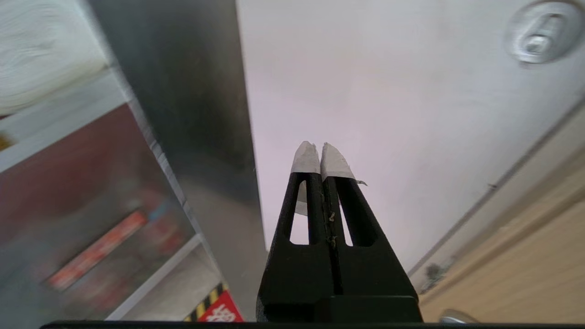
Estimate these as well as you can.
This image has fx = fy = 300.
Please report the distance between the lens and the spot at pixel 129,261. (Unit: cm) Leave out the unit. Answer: 94.6
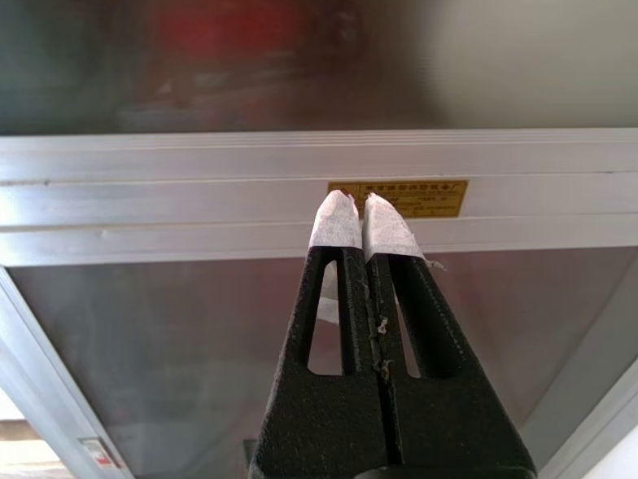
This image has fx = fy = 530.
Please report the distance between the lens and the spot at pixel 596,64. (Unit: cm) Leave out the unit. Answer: 30.3
